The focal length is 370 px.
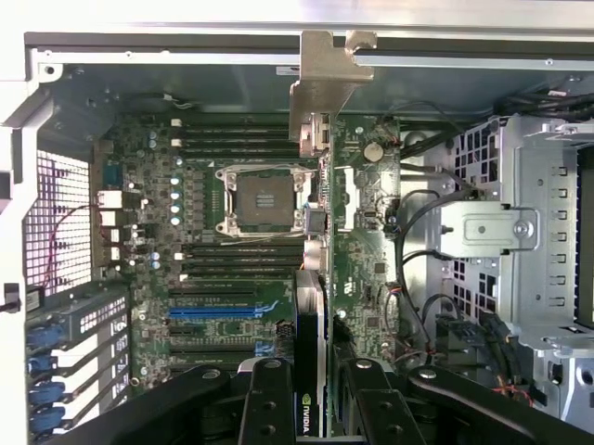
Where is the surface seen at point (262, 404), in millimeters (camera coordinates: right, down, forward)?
(-8, 41, 83)

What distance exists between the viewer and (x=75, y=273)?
1.038ft

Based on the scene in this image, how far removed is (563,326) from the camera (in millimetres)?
316

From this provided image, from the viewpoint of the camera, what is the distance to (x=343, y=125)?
0.38 metres

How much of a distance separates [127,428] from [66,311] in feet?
0.82

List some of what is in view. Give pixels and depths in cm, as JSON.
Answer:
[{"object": "CPU socket", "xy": [262, 200], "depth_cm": 38.1}, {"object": "gpu", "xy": [310, 315], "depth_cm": 13.6}, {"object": "motherboard", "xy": [231, 279], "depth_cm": 38.2}, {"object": "drive cage", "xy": [538, 233], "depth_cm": 31.4}]

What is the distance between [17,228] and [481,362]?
37.3 cm

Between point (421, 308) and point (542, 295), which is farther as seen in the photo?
point (421, 308)

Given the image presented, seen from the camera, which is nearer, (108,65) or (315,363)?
(315,363)

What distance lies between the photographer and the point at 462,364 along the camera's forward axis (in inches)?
12.69

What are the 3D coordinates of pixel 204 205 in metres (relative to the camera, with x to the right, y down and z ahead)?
(-0.095, -0.022, 0.378)

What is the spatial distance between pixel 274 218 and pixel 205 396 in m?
0.30

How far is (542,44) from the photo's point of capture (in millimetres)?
241

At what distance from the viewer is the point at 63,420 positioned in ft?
0.90

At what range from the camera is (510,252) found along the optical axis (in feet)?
1.03

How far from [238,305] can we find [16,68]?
26.7cm

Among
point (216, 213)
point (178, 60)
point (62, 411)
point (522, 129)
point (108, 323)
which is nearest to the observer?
point (178, 60)

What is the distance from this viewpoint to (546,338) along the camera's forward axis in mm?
284
